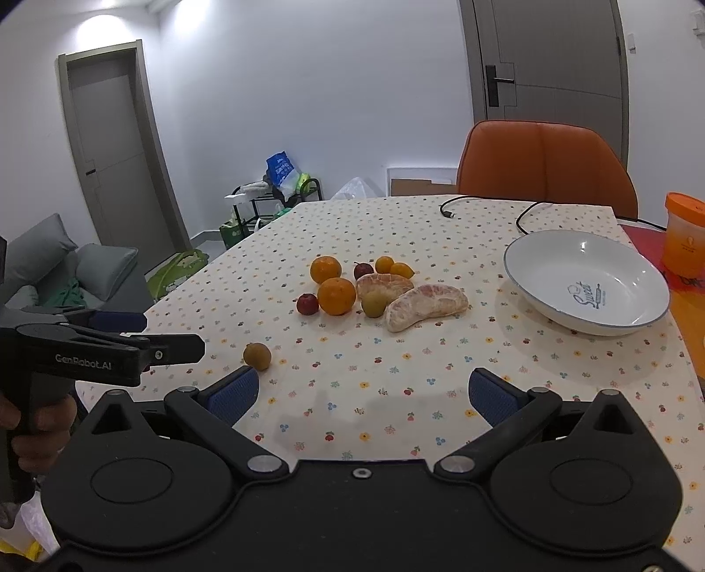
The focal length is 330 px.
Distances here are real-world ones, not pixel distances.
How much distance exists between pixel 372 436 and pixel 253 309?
236 millimetres

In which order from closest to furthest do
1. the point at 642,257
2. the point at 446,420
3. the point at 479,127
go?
1. the point at 446,420
2. the point at 642,257
3. the point at 479,127

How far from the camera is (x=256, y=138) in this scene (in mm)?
2033

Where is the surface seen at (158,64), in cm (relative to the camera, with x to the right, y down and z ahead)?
(-169.2, -188.9, 183.7)

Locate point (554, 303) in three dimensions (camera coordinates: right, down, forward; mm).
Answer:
(206, 13, 310)

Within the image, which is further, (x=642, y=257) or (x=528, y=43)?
(x=528, y=43)

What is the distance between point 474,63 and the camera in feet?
4.316

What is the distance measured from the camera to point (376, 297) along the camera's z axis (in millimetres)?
342

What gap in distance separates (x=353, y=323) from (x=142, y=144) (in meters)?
2.809

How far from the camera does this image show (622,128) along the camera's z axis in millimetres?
1151

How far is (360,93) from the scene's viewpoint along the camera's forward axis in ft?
5.383

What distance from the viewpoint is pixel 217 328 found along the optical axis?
367 millimetres

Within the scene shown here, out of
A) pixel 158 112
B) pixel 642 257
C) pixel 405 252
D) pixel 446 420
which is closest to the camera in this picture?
pixel 446 420

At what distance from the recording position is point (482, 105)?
1.430 metres

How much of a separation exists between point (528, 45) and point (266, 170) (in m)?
1.859

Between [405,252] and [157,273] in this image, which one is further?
[157,273]

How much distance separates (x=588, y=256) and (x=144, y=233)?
2895mm

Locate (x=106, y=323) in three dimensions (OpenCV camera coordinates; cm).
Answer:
(-21.9, 2.8, 21.9)

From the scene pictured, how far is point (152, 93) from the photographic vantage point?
1913 mm

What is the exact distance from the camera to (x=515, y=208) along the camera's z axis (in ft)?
1.823

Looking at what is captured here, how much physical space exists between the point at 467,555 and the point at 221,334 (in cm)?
36.7

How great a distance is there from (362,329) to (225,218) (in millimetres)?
2579
